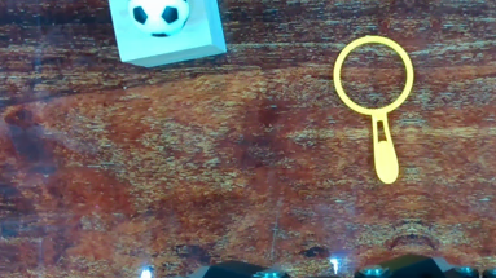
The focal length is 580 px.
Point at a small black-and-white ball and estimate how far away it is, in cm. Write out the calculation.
Pixel: (158, 4)
Endpoints: (132, 18), (185, 0)
Apparent span = √((185 - 132)² + (18 - 0)²) = 56 px
True span ≈ 3.3 cm
Distance = focal length · true span / apparent span = 580 · 3.3 / 56 = 34.2 cm
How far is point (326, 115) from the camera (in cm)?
44.2
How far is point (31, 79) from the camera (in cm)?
43.9
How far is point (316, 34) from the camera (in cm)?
44.1
